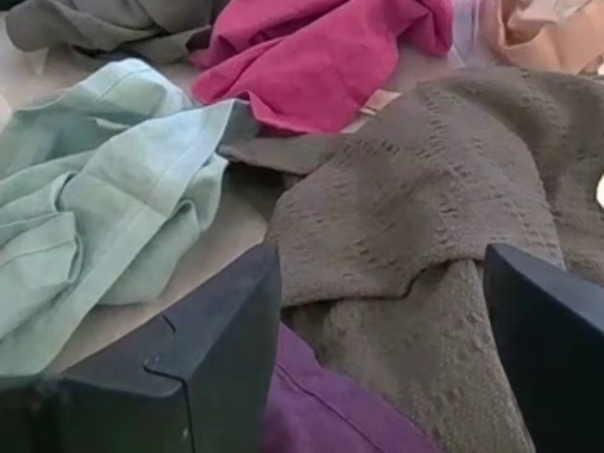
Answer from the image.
Suppose the image were accidentally flipped left-to-right. On which side of centre would the grey towel located at (141, 5) then be, left or right? right
Which side border of the image, right or left, has more space between it and the grey-brown towel located at (469, 170)? left
